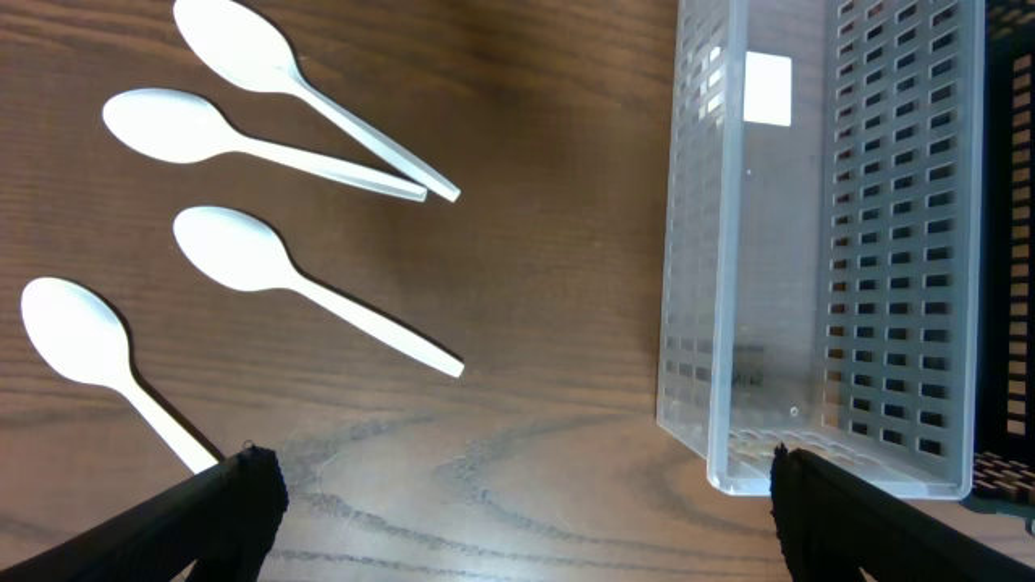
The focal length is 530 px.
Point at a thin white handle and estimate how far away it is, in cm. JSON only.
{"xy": [367, 320], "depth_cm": 28.3}
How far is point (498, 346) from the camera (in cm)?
29.5
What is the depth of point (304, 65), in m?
0.284
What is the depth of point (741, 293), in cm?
32.0
